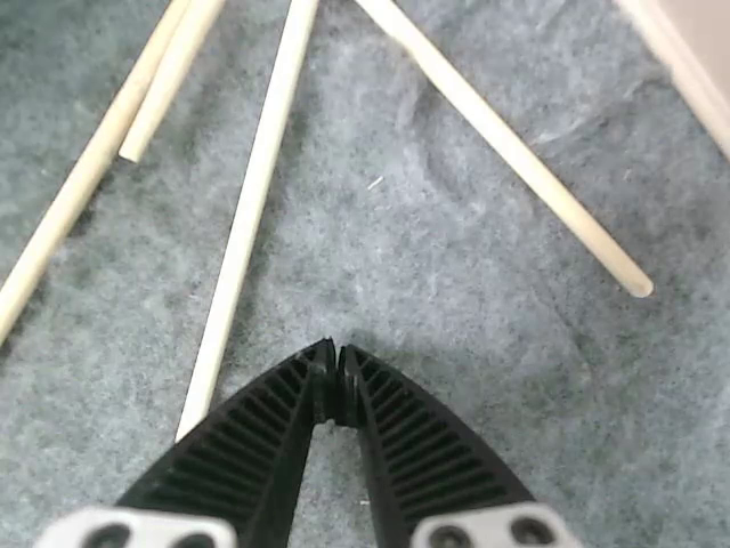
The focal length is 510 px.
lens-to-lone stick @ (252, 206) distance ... 121 mm
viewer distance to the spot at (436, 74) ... 123 mm
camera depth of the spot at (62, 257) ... 122 mm
